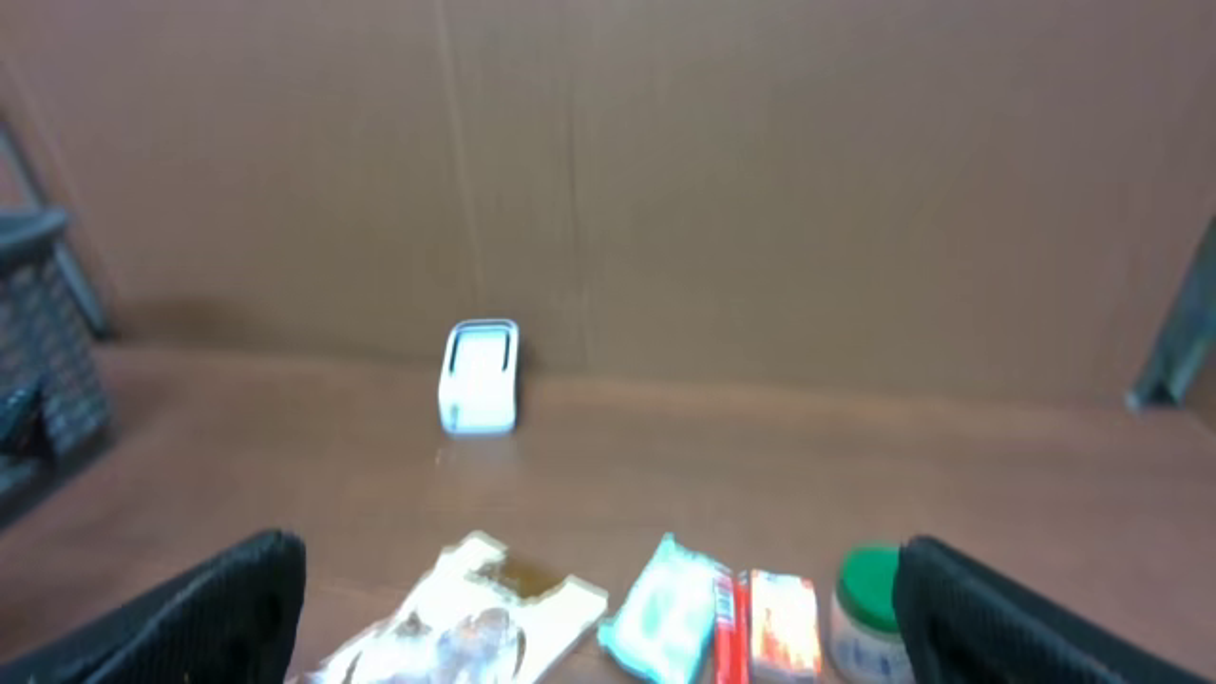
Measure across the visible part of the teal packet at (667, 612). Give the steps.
Physical span: about 7.0 cm
Endpoints: (632, 587), (707, 641)
Span in the image = sqrt((707 - 632)^2 + (641 - 587)^2) = 92 px
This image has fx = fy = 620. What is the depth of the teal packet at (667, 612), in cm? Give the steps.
Depth = focal length * physical span / span in the image = 620 * 7.0 / 92 = 47.2 cm
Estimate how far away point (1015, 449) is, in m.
0.671
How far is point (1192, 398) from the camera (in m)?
0.698
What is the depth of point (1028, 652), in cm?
6.6
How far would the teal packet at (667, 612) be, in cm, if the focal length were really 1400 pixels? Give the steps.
Depth = focal length * physical span / span in the image = 1400 * 7.0 / 92 = 106.5 cm
